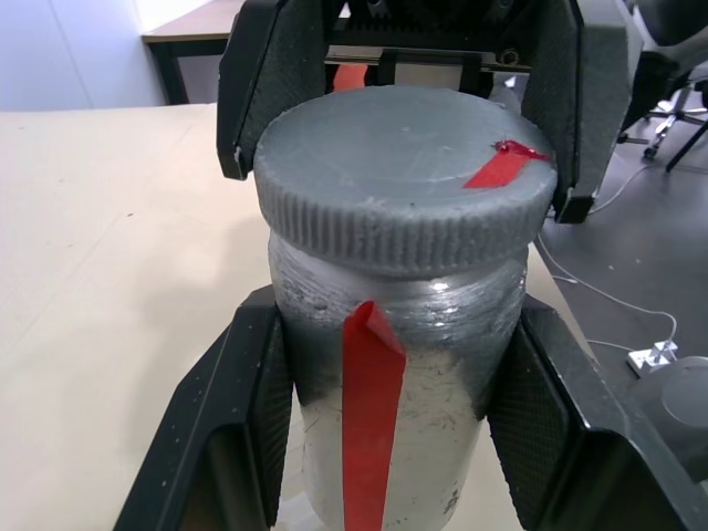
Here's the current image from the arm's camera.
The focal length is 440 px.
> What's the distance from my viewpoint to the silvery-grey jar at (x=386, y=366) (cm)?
6.5 cm
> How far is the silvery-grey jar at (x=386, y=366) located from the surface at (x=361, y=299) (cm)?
1.1 cm
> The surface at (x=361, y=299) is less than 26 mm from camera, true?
No
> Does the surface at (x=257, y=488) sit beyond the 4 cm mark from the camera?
Yes
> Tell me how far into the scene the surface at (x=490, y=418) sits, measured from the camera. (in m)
0.086 m
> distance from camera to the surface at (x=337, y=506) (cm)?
9.4 cm
